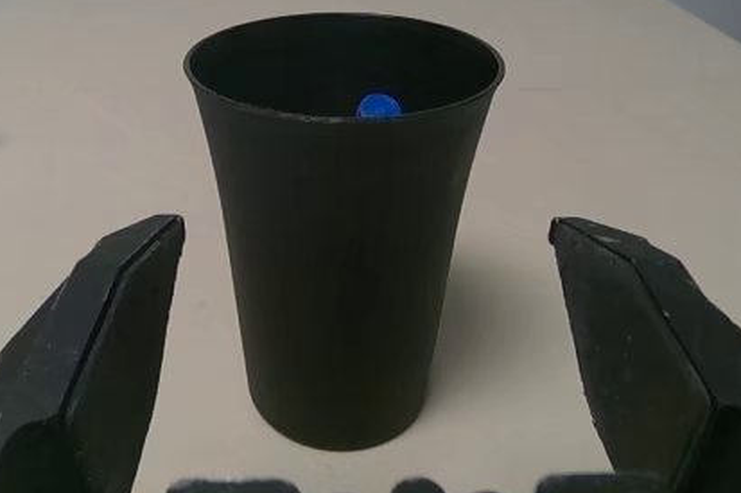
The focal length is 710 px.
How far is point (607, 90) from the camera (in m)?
0.472
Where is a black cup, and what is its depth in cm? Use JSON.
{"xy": [341, 203], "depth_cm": 16.5}
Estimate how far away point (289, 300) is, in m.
0.187
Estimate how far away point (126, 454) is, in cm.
9.6
